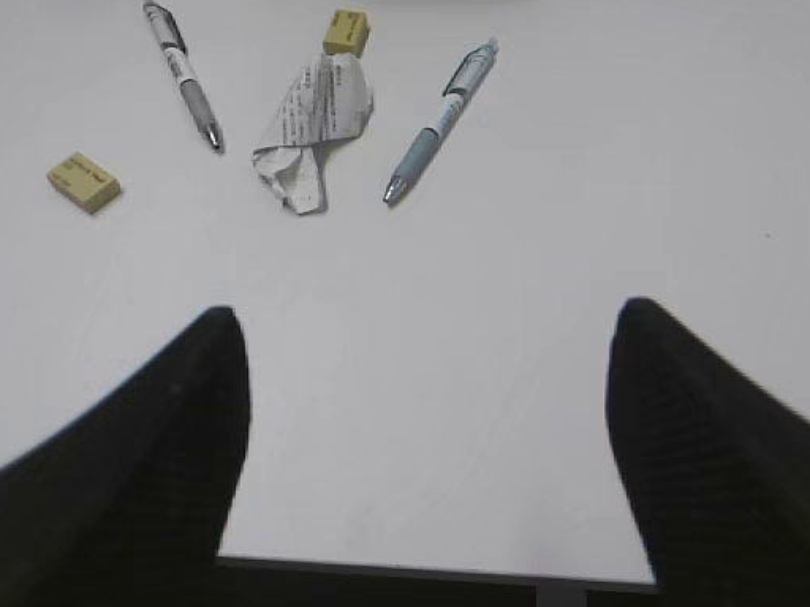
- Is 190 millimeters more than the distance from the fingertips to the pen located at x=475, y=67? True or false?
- false
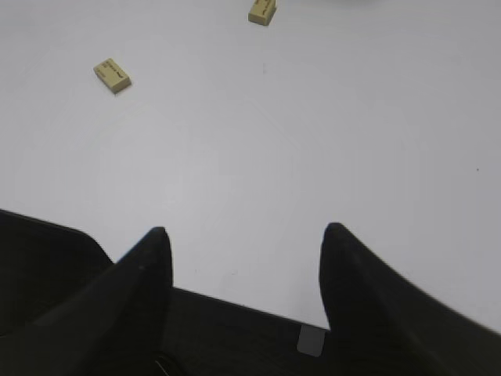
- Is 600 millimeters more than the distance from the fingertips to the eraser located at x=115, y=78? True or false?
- true
